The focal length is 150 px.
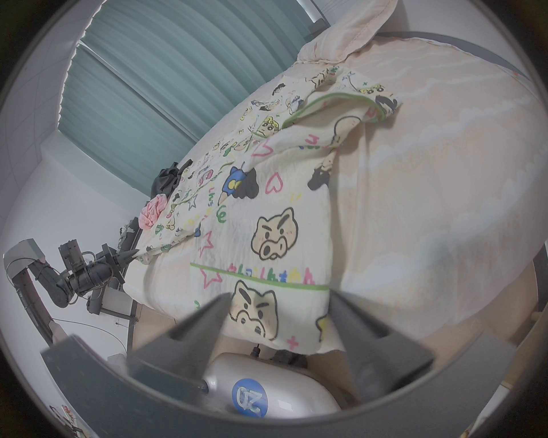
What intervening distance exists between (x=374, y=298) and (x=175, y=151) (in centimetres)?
223.2

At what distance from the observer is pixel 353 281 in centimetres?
7.6

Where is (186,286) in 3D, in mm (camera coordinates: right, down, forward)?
(-118, 90, 172)

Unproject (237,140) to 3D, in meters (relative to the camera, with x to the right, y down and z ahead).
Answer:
(-0.088, -0.195, 0.333)

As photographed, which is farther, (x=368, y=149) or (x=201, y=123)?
(x=201, y=123)

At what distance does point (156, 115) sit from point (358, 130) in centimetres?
210.0

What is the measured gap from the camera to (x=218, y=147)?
0.418 metres

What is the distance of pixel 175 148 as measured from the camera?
1.565 m

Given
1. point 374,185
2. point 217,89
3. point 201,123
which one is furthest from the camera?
point 201,123

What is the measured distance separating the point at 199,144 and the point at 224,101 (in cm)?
64.9

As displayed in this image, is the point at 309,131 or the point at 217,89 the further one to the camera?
the point at 217,89

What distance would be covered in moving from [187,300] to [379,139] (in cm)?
27.4

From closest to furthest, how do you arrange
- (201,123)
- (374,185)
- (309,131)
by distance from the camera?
(374,185), (309,131), (201,123)

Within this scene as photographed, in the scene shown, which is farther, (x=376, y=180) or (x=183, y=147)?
(x=183, y=147)

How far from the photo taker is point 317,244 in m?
0.095

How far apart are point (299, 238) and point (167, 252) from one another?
298 millimetres

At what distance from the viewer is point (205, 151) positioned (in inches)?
23.01

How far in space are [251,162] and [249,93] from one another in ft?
5.278

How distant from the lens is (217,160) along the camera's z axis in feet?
1.107

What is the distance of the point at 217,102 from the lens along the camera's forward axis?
4.019ft

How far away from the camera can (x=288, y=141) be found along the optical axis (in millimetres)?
119

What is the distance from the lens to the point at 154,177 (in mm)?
1862

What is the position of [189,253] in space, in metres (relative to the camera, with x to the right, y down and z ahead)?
(-0.128, 0.051, 0.203)
